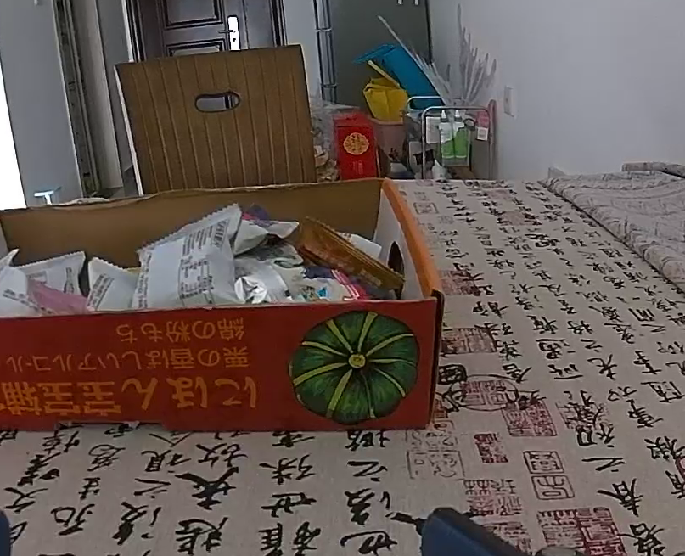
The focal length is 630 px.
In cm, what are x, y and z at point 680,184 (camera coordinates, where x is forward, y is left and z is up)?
(69.4, -41.9, 12.5)

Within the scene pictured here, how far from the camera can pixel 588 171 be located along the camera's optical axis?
1384mm

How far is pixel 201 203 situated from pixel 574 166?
1224 mm

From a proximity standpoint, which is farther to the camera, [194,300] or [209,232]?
[209,232]

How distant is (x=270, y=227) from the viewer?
13.75 inches

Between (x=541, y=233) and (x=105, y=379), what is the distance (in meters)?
0.438

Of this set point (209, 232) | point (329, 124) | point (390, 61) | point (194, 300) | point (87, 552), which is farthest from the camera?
point (390, 61)

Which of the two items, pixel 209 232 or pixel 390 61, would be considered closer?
pixel 209 232

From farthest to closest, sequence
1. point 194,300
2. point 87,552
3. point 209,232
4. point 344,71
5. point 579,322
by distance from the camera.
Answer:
point 344,71 → point 579,322 → point 209,232 → point 194,300 → point 87,552

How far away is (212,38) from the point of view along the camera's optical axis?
14.760 feet

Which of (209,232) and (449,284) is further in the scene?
(449,284)

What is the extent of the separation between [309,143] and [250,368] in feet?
3.558

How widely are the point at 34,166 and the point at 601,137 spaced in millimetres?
2556

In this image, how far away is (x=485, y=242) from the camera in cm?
55.5

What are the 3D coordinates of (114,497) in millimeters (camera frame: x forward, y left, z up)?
(251, 98, -96)

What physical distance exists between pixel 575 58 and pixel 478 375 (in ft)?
4.227

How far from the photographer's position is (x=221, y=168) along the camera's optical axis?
1.269 metres

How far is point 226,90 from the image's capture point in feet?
4.139

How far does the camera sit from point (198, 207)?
0.478m

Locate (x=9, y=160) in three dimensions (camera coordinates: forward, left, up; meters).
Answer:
(2.596, 1.497, 0.588)

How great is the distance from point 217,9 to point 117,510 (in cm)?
476.1

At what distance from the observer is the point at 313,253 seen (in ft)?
1.145

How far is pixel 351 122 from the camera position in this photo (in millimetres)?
2029
